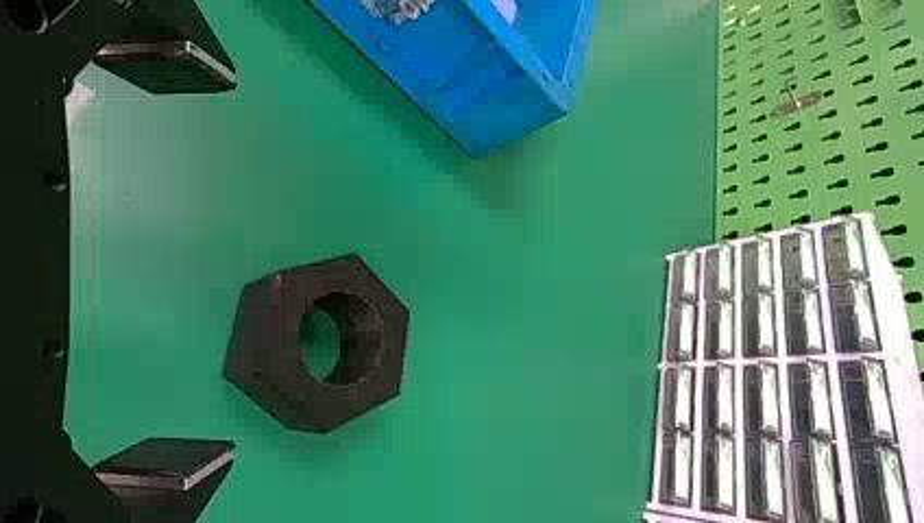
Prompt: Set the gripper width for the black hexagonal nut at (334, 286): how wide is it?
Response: 9.1 centimetres

